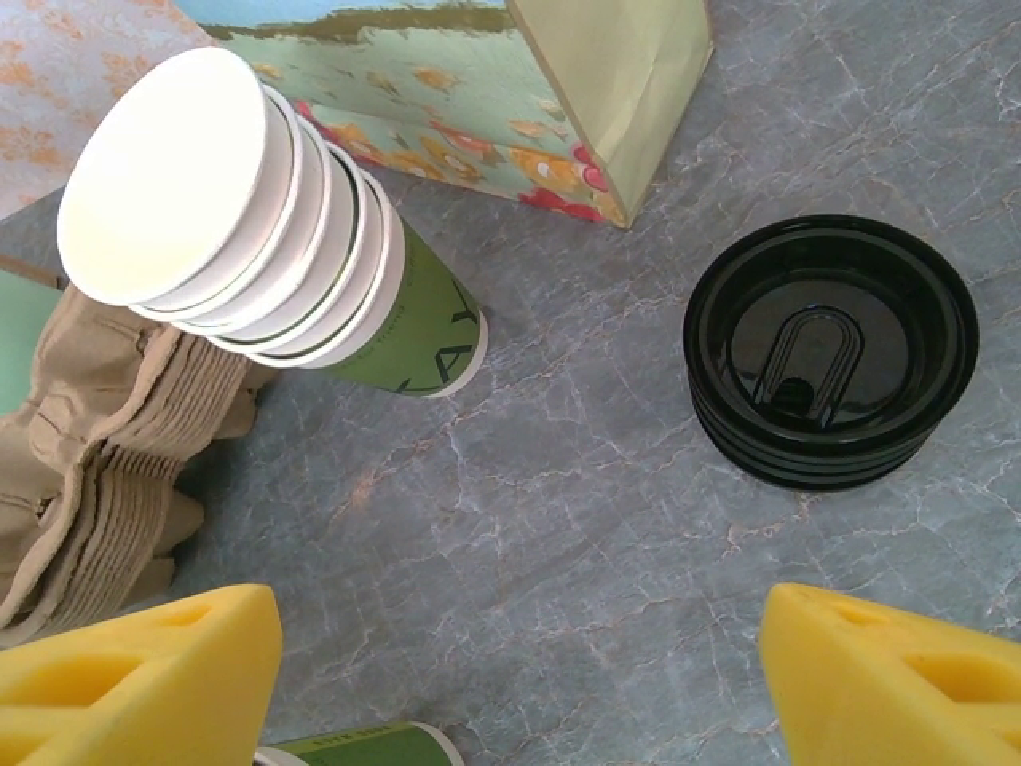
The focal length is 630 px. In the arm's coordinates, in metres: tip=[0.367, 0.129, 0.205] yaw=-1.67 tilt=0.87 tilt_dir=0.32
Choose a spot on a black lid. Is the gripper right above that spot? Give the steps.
Black lid: pixel (831, 327)
Spot straight below the gripper: (716, 593)
Error right in the image ≈ 0.056 m
Error up in the image ≈ 0.091 m
Image right, in the arm's axes = (cos(yaw), sin(yaw)) = (cos(-1.67), sin(-1.67)) = (-0.099, -0.995)
Image up, in the arm's axes = (-sin(yaw), cos(yaw)) = (0.995, -0.099)
Move = error right · image right + error up · image up = 0.056 · (-0.099, -0.995) + 0.091 · (0.995, -0.099) = (0.085, -0.065) m
Goal = tip + move = (0.367, 0.129) + (0.085, -0.065) = (0.452, 0.064) m
Length of the move = √(0.085² + (-0.065)²) = 0.107 m
Lined up (within 0.02 m)? 0.107 ≥ 0.02, so no
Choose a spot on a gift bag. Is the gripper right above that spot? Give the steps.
Gift bag: pixel (540, 102)
Spot straight below the gripper: (716, 593)
Error right in the image ≈ -0.030 m
Error up in the image ≈ 0.174 m
Image right, in the arm's axes = (cos(yaw), sin(yaw)) = (cos(-1.67), sin(-1.67)) = (-0.099, -0.995)
Image up, in the arm's axes = (-sin(yaw), cos(yaw)) = (0.995, -0.099)
Move = error right · image right + error up · image up = -0.030 · (-0.099, -0.995) + 0.174 · (0.995, -0.099) = (0.176, 0.013) m
Goal = tip + move = (0.367, 0.129) + (0.176, 0.013) = (0.543, 0.142) m
Length of the move = √(0.176² + 0.013²) = 0.176 m
Lined up (within 0.02 m)? 0.176 ≥ 0.02, so no
